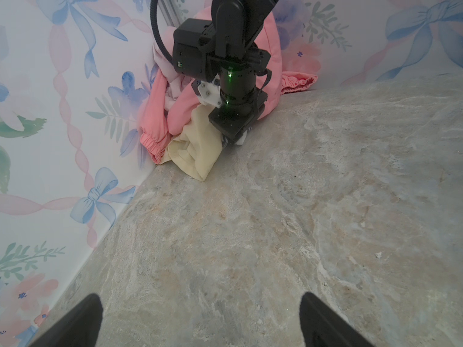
> Would the hand remain short of the cream-yellow cloth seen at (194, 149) following a 560 mm forward move along its axis? Return a boolean.
False
> gripper has to go left to reach the cream-yellow cloth? Return a boolean.
True
